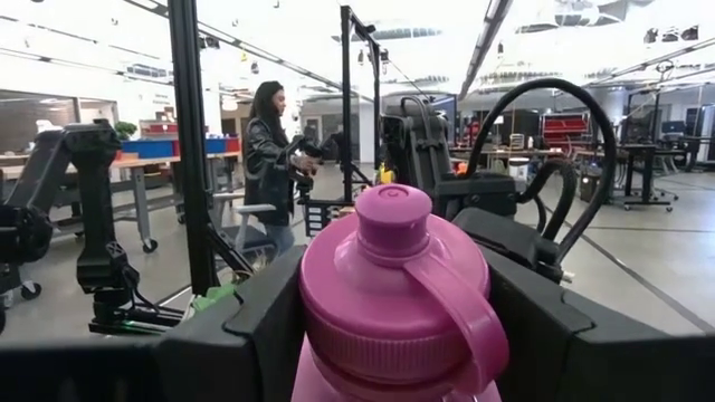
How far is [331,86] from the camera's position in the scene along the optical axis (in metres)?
5.56

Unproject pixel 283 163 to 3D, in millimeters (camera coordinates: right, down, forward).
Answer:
(-405, -192, 2018)

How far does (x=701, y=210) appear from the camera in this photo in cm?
471.9

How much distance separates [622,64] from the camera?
5.19m

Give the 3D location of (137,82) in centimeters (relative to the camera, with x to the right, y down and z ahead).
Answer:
(-321.2, -170.9, 529.5)

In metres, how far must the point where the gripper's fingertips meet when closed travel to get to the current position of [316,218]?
1.93

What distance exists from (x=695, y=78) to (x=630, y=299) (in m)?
4.71

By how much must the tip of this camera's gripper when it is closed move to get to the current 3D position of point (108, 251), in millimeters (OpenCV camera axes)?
(-494, 87, 595)

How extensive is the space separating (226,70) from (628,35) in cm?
582.7

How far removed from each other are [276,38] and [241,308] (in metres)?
5.67

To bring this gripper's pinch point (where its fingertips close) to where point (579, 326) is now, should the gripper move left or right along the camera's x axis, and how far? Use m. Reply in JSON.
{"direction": "right", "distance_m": 0.027}

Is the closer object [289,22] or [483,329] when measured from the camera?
[483,329]

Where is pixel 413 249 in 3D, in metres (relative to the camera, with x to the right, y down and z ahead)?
(0.013, 0.012, 0.083)

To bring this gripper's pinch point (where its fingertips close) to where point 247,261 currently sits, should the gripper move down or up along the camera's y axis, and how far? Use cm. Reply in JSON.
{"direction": "down", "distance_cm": 9.0}

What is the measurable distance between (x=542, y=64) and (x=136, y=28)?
5.94 m

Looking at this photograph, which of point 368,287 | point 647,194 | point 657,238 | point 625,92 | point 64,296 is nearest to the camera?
point 368,287

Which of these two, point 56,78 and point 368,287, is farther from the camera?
point 56,78

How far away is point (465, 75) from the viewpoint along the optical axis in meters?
5.53

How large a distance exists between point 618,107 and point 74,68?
7.84 m

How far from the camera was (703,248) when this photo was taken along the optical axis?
3.44m

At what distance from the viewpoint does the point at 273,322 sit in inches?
2.73

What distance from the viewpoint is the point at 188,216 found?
2.001 ft

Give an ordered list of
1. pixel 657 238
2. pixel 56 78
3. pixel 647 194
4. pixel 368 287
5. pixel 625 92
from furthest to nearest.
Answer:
1. pixel 625 92
2. pixel 647 194
3. pixel 56 78
4. pixel 657 238
5. pixel 368 287

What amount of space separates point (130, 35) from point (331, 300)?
634.0 centimetres

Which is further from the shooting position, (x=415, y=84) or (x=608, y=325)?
(x=415, y=84)

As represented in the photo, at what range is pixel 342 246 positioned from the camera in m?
0.09

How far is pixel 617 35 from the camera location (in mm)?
5061
